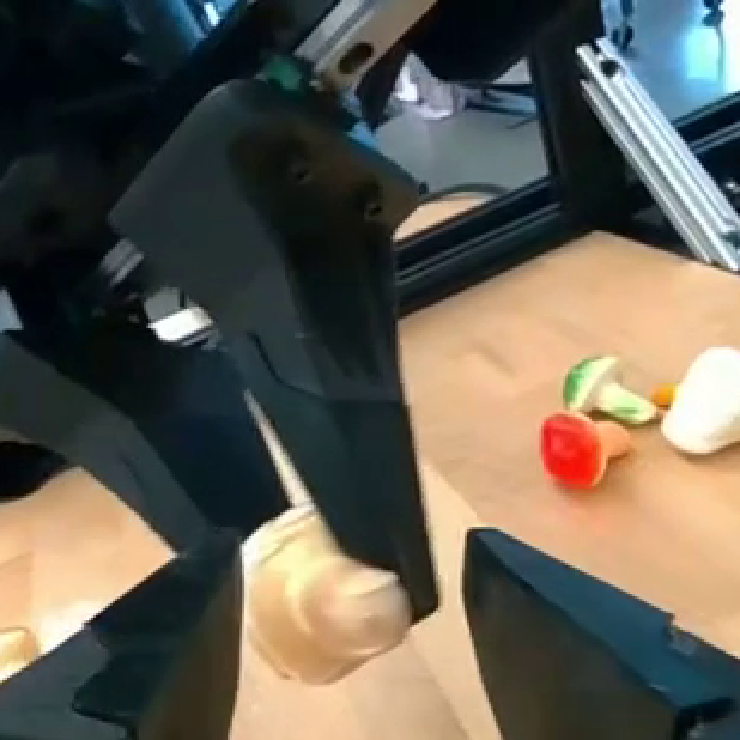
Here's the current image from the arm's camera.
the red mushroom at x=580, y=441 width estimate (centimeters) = 2.6
